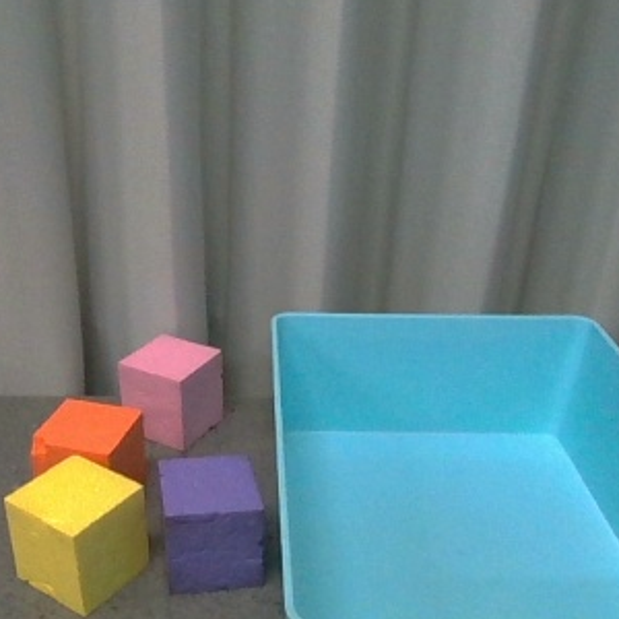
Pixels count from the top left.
Operator: Suppose the arm on whichever side of the frame is closer handles the pink cube located at column 172, row 374. Is that the left-side arm?
Robot: yes
Operator: As the camera sees it, on which side, left or right, is the yellow cube located at column 77, row 518 free to be touched without a sideways swipe also catching the pink cube located at column 172, row 374?
Robot: left
Operator: When resizing the outline of the turquoise bin located at column 494, row 485 to match the yellow cube located at column 77, row 518, would a scale factor above 1 be an error?
Robot: yes
Operator: Reading the photo right to left like a line of Arabic text, do you come to the yellow cube located at column 77, row 518 after or before the photo's centre?
Robot: after
